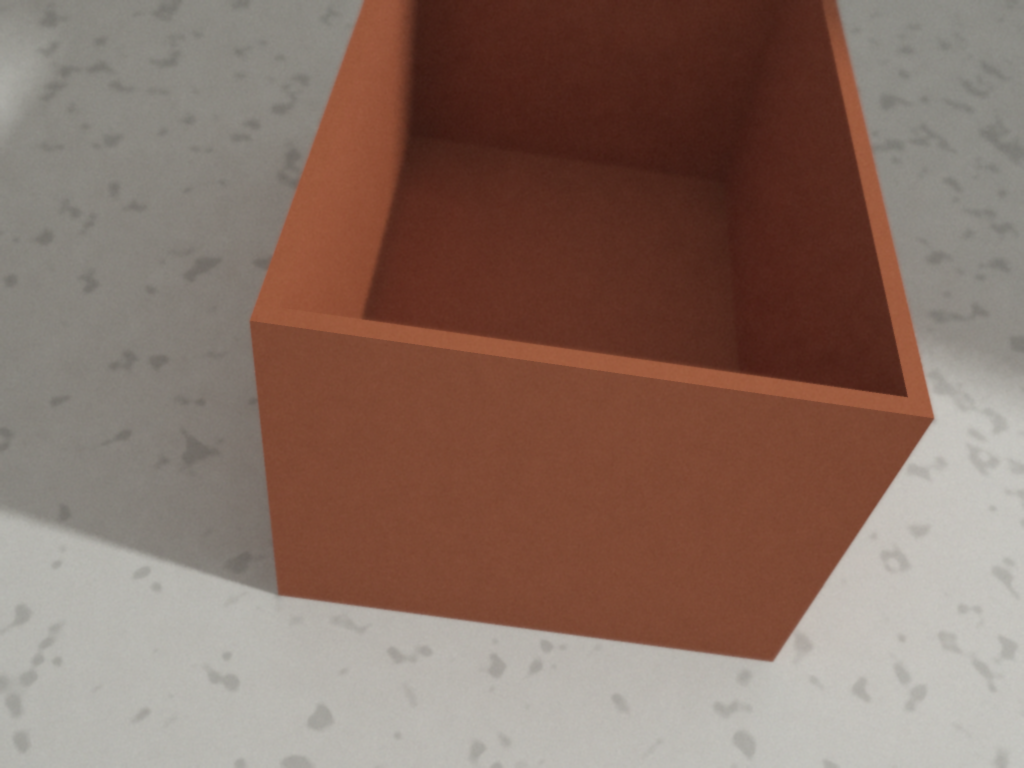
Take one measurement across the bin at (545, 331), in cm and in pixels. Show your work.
Physical span ≈ 10.5 cm
Endpoints: (250, 331), (913, 331)
Span in the image = 913 - 250 = 663 px
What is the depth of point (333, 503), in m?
0.189
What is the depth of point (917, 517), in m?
0.248
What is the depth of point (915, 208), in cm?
32.8
